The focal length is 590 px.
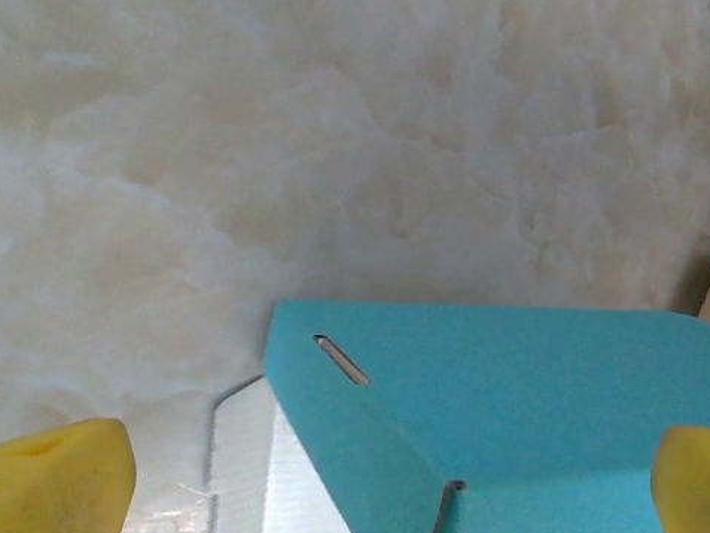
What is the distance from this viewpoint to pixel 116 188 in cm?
18.4

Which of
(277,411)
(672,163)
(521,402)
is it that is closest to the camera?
(521,402)

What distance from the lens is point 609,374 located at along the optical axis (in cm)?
18.6

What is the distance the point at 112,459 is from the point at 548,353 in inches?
5.87

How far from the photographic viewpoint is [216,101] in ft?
0.643

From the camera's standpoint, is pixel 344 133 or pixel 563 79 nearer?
pixel 344 133

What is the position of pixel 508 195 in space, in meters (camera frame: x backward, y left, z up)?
(-0.288, -0.077, 0.035)

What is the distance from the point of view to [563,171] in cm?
31.0

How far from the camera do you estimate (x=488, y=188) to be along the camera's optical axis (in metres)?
0.279

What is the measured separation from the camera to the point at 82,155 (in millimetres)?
177

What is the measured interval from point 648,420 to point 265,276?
0.135 m

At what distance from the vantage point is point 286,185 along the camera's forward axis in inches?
8.55

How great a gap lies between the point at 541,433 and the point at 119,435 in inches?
3.59

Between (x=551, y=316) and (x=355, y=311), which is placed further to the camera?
(x=551, y=316)

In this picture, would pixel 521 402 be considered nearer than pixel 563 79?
Yes

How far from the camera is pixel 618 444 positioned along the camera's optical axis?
0.447 feet

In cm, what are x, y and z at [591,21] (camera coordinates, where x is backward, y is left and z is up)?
(-29.9, -12.7, 13.1)

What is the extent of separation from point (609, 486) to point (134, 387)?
0.149 m

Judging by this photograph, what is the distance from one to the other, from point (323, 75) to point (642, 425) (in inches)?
6.18

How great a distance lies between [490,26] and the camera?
0.259 meters

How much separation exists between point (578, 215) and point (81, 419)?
26.4 cm

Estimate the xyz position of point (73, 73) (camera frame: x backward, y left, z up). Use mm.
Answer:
(-171, 81, 56)

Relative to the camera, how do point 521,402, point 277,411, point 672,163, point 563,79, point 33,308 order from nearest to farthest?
1. point 521,402
2. point 33,308
3. point 277,411
4. point 563,79
5. point 672,163
